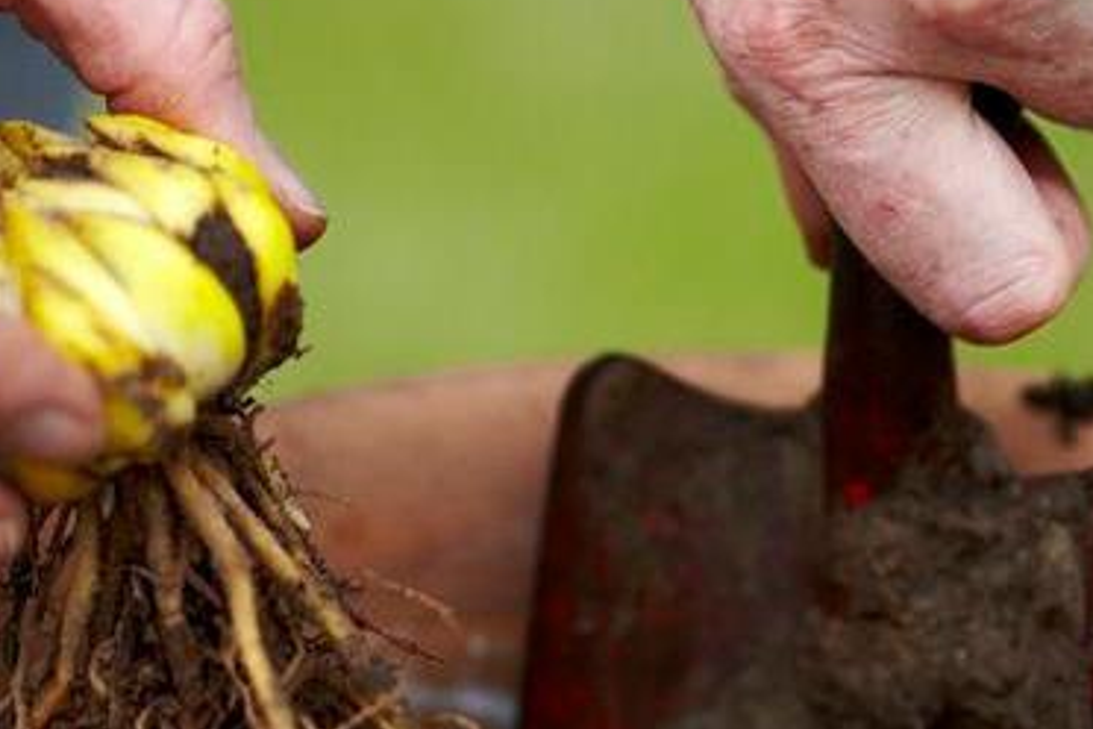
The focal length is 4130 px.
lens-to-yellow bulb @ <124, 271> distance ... 0.500 meters
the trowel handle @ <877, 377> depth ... 0.607 meters
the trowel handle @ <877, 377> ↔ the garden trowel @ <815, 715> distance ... 0.053 meters
